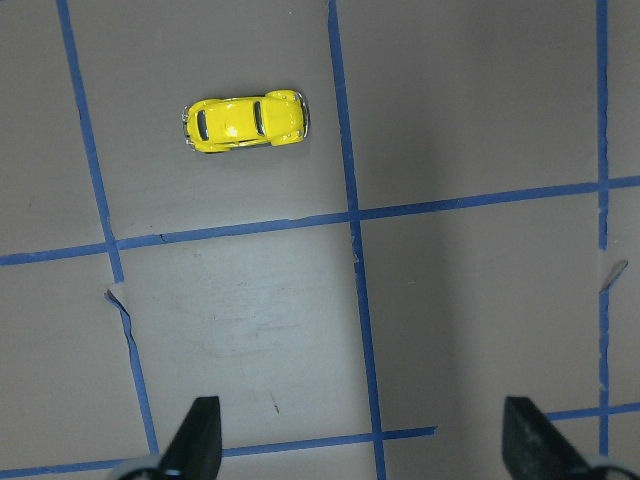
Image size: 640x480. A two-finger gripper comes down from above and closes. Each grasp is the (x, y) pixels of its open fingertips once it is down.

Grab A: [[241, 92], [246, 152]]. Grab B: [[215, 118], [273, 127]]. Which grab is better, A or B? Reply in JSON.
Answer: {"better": "A", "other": "too_narrow"}

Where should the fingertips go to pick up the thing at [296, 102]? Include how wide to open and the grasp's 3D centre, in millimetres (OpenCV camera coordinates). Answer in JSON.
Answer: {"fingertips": [[239, 87], [249, 157]], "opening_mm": 63, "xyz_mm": [-75, -109, 432]}

